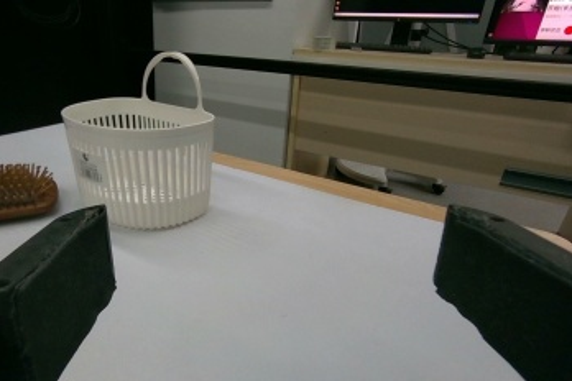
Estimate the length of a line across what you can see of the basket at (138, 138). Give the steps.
Physical size ~ 13.7 cm
Opposite edges: (72, 161), (213, 129)
Apparent size = sqrt((213 - 72)**2 + (161 - 129)**2) = 145 px
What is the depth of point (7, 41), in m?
1.31
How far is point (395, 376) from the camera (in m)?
0.20
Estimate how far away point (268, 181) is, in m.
0.47
